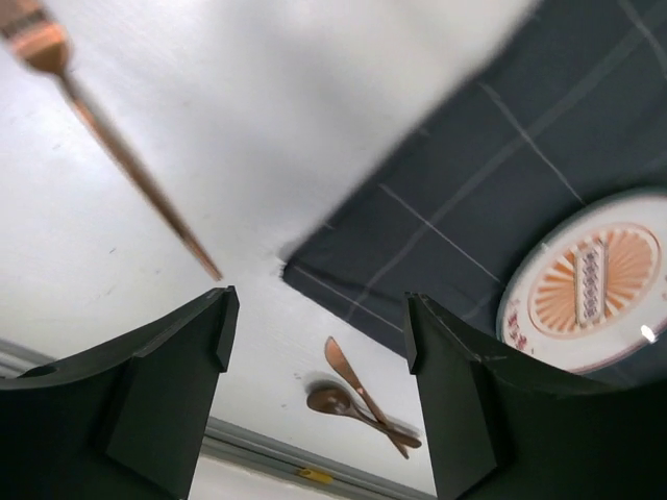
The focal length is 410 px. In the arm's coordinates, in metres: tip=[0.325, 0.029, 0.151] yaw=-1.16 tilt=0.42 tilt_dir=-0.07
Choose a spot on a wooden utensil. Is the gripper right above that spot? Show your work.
Wooden utensil: pixel (335, 354)
Spot straight below the gripper: (283, 175)
Error right in the image ~ 0.038 m
Error up in the image ~ -0.168 m
Image right, in the arm's axes = (cos(yaw), sin(yaw)) = (cos(-1.16), sin(-1.16)) = (0.399, -0.917)
Image up, in the arm's axes = (-sin(yaw), cos(yaw)) = (0.917, 0.399)
Move = error right * image right + error up * image up = 0.038 * (0.399, -0.917) + (-0.168) * (0.917, 0.399) = (-0.139, -0.102) m
Target = tip + move = (0.325, 0.029) + (-0.139, -0.102) = (0.186, -0.073) m
Length of the move = sqrt((-0.139)**2 + (-0.102)**2) = 0.172 m
Lined up (within 0.02 m)? 0.172 >= 0.02, so no
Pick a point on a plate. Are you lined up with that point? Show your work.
Plate: pixel (585, 302)
Spot straight below the gripper: (283, 175)
Error right in the image ~ 0.271 m
Error up in the image ~ -0.134 m
Image right, in the arm's axes = (cos(yaw), sin(yaw)) = (cos(-1.16), sin(-1.16)) = (0.399, -0.917)
Image up, in the arm's axes = (-sin(yaw), cos(yaw)) = (0.917, 0.399)
Move = error right * image right + error up * image up = 0.271 * (0.399, -0.917) + (-0.134) * (0.917, 0.399) = (-0.015, -0.302) m
Target = tip + move = (0.325, 0.029) + (-0.015, -0.302) = (0.310, -0.273) m
Length of the move = sqrt((-0.015)**2 + (-0.302)**2) = 0.302 m
Lined up (within 0.02 m)? 0.302 >= 0.02, so no
